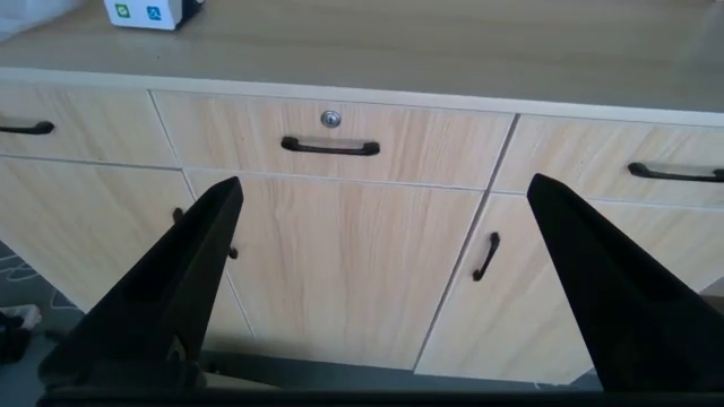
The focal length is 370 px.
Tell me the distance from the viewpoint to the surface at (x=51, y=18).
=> 51.3 cm
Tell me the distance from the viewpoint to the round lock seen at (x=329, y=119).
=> 46.2 cm
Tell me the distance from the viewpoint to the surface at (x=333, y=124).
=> 46.9 cm
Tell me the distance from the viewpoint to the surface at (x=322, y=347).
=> 112.0 cm
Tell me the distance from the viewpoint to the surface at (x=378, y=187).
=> 55.7 cm
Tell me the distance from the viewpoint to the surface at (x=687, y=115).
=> 43.5 cm
